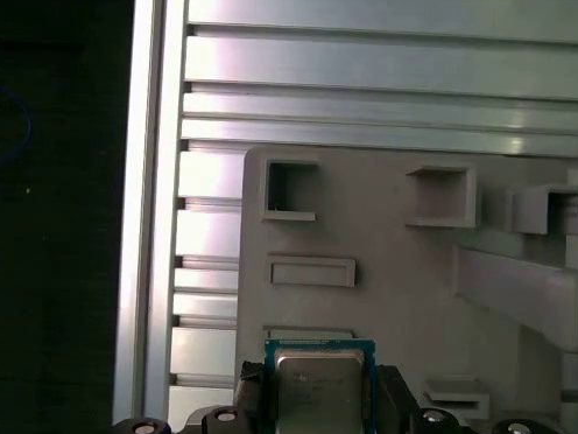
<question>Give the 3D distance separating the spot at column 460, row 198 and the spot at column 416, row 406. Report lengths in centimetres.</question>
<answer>Roughly 18.0cm.</answer>
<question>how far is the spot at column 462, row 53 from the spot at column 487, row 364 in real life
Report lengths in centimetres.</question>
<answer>Roughly 21.2cm.</answer>
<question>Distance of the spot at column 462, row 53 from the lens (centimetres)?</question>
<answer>Roughly 31.2cm.</answer>
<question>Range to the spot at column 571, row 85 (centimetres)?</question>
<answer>Roughly 31.2cm.</answer>
